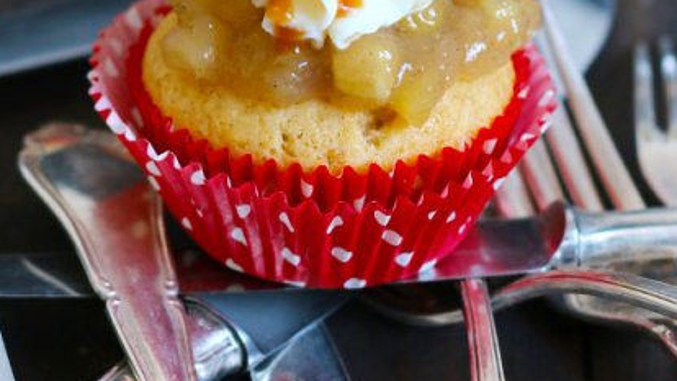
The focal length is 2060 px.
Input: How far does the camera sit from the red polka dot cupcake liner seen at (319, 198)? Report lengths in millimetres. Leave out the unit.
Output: 313
